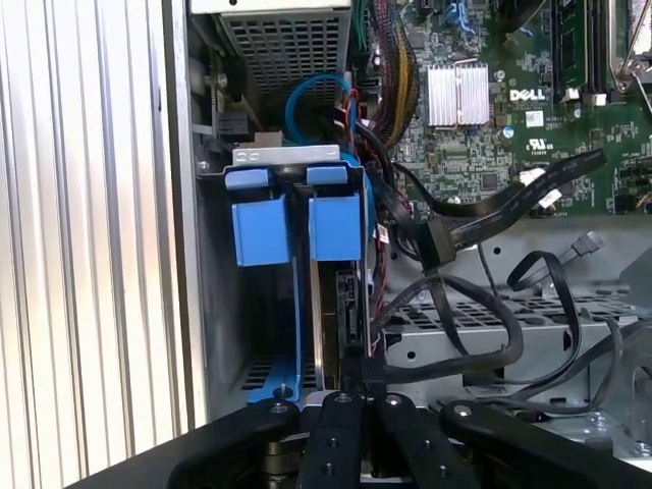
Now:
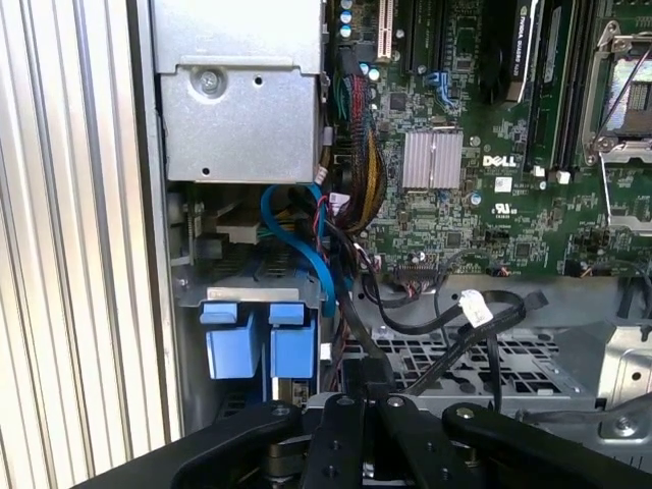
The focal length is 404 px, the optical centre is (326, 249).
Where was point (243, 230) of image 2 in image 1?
[268, 136]
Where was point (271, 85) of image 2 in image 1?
out of view
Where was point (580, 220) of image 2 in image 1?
[622, 152]
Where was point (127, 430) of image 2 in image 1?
[131, 442]
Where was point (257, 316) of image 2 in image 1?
[290, 195]
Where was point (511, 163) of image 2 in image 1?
[540, 96]
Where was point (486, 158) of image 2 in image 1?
[513, 92]
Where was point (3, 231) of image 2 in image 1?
[7, 211]
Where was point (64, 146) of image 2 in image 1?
[77, 117]
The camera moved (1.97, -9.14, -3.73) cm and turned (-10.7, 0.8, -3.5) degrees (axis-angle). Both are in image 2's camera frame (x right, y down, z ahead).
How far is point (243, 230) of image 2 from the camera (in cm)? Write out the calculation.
In image 1: (268, 136)
Lens distortion: small
Without the rotation = (268, 136) rotated by (10.7, -0.8, 3.5) degrees = (268, 45)
Shift in y = 45 - 230 = -185 px
Pixels from centre = 45 - 249 = -204 px
Depth = (focal length * move down - pixels from centre * move ahead) / shift = (404 * (-9.14) - (-204) * (-3.73)) / (-185) = (-3692.56 - 760.92) / (-185) = -4453.48 / (-185) = 24.1 cm
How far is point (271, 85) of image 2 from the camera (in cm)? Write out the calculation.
In image 1: out of view, so can't triangulate
Estimated depth ~ 16.2 cm
